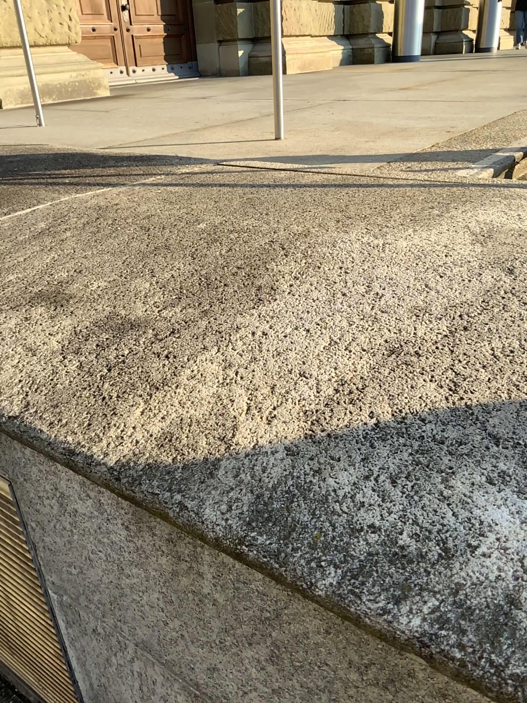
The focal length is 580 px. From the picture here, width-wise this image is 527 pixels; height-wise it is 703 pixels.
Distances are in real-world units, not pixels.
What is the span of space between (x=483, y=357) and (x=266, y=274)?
41 cm

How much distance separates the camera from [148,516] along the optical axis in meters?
0.81

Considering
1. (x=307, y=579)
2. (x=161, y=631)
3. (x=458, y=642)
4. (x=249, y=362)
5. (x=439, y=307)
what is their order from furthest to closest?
(x=161, y=631), (x=439, y=307), (x=249, y=362), (x=307, y=579), (x=458, y=642)

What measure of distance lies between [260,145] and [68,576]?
182cm

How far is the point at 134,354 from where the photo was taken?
0.79 m

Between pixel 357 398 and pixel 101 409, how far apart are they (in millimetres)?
293

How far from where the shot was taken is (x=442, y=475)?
54cm

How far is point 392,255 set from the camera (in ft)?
3.41

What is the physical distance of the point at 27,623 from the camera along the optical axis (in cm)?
139

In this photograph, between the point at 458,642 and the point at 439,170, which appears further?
the point at 439,170

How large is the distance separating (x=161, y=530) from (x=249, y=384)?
10.5 inches

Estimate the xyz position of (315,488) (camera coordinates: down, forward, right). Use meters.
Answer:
(0.13, 0.54, 0.05)

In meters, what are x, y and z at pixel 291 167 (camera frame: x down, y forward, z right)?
(-0.55, 1.83, 0.09)

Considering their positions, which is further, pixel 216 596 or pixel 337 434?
pixel 216 596

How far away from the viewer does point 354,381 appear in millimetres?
681

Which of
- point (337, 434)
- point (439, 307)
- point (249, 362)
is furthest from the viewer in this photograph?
point (439, 307)

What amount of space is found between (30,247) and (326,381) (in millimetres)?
800

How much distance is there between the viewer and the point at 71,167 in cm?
200

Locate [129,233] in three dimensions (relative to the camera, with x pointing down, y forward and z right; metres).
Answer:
(-0.24, 1.25, -0.29)

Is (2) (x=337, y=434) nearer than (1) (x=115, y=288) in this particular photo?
Yes

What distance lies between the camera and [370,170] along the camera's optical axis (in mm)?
1742

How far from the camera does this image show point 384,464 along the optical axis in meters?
0.56

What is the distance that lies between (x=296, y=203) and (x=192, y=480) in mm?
970
